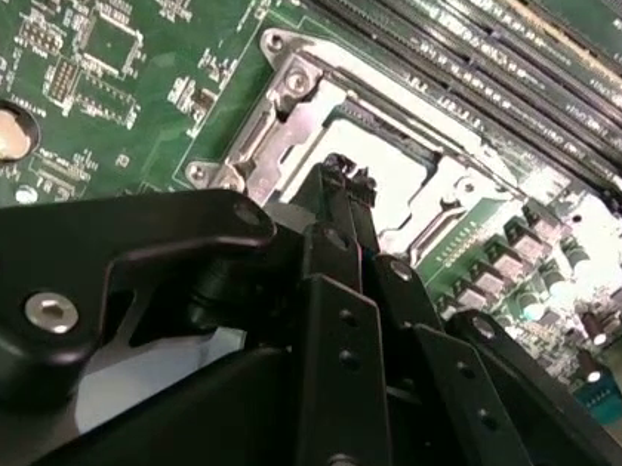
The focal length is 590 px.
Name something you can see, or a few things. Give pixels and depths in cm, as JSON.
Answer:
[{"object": "cpu", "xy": [402, 169], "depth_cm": 20.1}]

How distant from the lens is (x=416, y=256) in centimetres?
22.4

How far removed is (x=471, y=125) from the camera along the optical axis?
7.76 inches

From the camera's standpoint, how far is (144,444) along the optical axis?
0.213ft

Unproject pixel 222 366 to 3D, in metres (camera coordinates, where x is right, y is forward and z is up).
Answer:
(-0.013, 0.083, -0.019)

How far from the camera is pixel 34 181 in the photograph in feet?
0.720

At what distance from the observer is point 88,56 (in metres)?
0.191

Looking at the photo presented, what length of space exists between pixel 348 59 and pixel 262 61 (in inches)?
1.09

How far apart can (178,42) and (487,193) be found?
0.388 feet

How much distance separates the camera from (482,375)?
97 millimetres

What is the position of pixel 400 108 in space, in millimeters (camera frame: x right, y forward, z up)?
(30, 195, 41)

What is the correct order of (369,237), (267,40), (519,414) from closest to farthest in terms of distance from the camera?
(519,414)
(369,237)
(267,40)

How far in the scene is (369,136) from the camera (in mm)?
195

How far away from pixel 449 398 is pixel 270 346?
2.8 cm

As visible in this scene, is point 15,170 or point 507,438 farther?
point 15,170

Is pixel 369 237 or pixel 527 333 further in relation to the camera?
pixel 527 333

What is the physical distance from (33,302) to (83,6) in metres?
0.143

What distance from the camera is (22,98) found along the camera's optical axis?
20.0 centimetres
